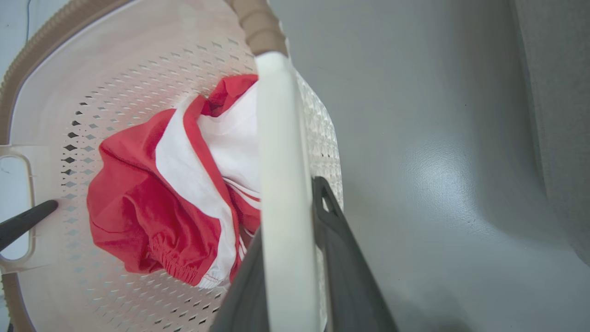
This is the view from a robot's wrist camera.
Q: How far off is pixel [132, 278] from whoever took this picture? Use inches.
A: 8.4
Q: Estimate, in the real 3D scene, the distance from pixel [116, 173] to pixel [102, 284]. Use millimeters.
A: 111
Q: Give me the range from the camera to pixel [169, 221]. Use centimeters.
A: 18.9
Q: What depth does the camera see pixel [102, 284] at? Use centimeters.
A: 20.6
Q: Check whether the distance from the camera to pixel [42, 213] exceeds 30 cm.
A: no
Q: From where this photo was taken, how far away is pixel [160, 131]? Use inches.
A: 7.5
